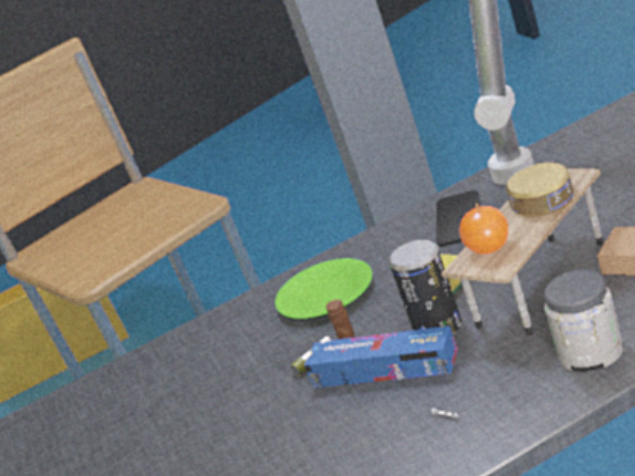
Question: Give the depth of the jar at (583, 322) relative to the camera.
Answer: 1.26 meters

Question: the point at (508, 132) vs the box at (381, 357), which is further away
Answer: the point at (508, 132)

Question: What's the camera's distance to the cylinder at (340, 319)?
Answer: 1.52 meters

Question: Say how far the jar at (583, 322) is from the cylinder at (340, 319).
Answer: 0.38 meters

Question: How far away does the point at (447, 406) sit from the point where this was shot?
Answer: 1.34 meters

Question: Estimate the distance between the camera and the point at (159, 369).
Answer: 1.64 meters

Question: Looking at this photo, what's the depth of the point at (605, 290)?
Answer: 1.27 meters

